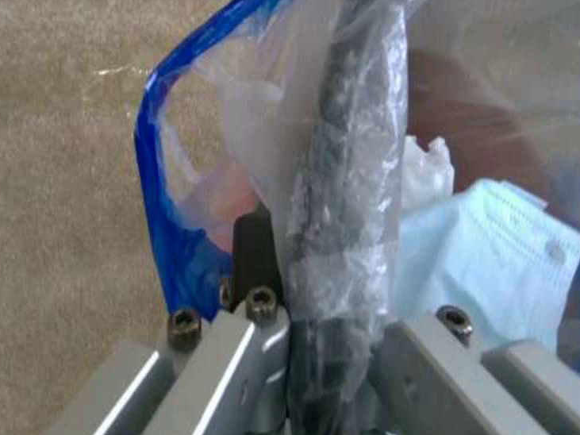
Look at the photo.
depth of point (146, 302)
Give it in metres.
Approx. 0.408 m.
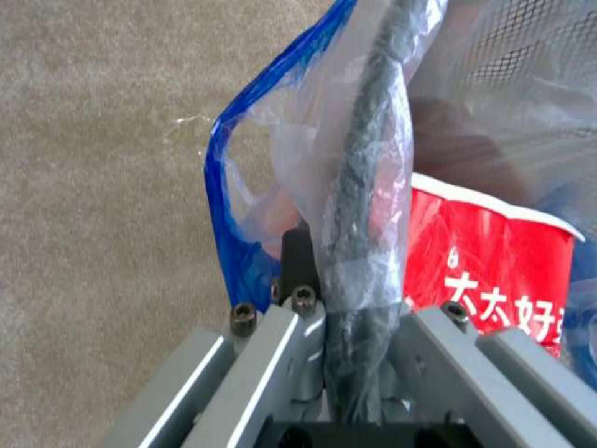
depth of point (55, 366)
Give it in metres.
Approx. 0.358 m.
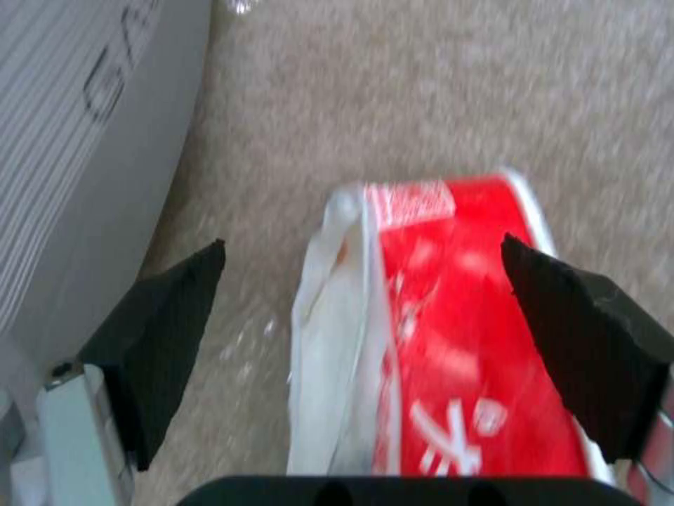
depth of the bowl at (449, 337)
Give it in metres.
Approx. 0.123 m.
